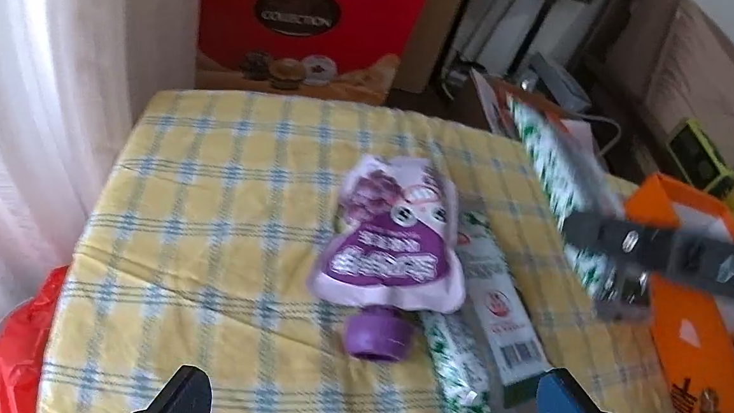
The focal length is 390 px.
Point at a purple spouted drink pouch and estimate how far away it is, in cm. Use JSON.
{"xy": [392, 259], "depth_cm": 19.8}
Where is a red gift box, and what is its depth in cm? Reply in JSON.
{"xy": [289, 21], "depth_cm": 45.0}
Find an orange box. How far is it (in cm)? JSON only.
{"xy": [699, 354], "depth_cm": 20.1}
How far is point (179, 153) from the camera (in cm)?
23.0
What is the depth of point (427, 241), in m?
0.203
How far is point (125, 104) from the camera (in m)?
0.235
